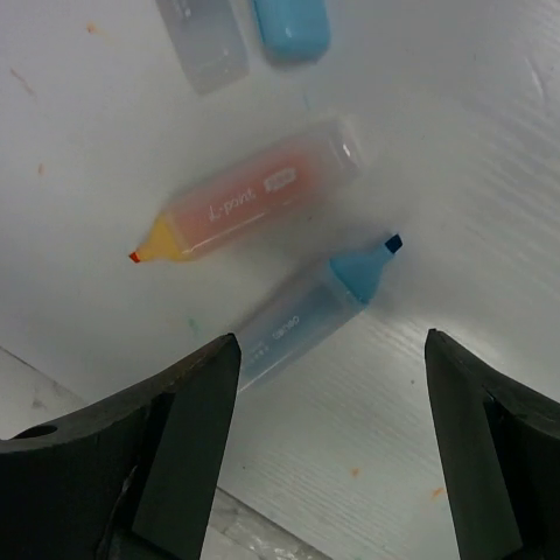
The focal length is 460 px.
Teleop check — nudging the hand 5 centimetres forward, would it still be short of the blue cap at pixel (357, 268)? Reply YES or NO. NO
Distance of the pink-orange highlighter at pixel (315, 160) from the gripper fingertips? The separation between the fingertips and the pink-orange highlighter at pixel (315, 160) measures 6.5 centimetres.
